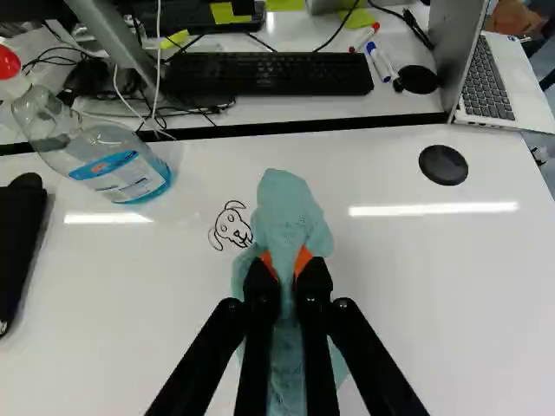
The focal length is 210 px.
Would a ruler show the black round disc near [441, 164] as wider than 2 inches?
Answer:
Yes.
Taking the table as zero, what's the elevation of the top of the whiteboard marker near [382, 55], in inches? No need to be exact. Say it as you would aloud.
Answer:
One inch.
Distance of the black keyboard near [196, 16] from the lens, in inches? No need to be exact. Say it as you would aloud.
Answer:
Twenty inches.
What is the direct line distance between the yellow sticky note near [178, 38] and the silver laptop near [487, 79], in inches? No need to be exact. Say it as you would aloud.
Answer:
Twenty-eight inches.
